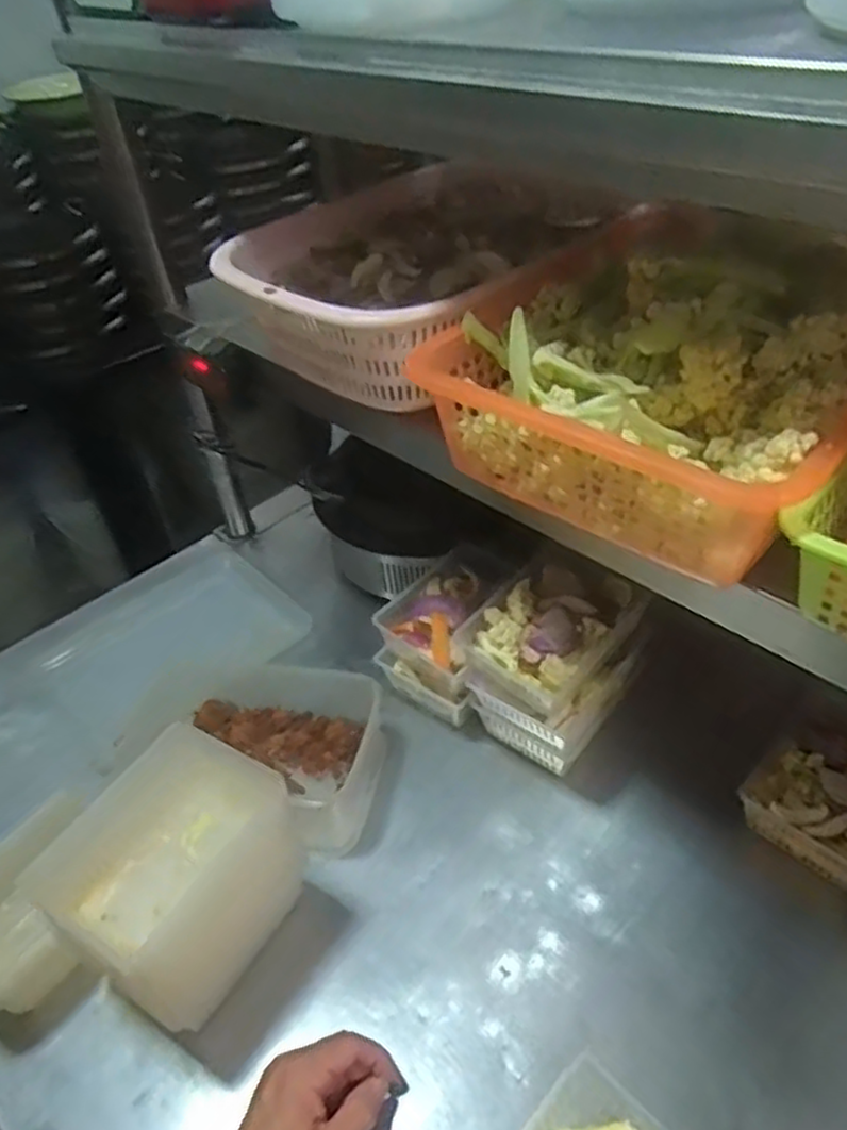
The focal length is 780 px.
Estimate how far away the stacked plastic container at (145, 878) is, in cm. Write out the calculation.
Endpoints: (281, 777), (94, 965)
True size: about 20.6 cm
Size in the image = sqrt((281 - 94)^2 + (965 - 777)^2) = 265 px
Distance = focal length * true size / size in the image = 780 * 20.6 / 265 = 60.6 cm
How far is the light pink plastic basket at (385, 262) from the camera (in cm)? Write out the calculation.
Endpoints: (210, 270), (625, 203)
True size: about 37.4 cm
Size in the image = sqrt((625 - 210)^2 + (270 - 203)^2) = 420 px
Distance = focal length * true size / size in the image = 780 * 37.4 / 420 = 69.5 cm
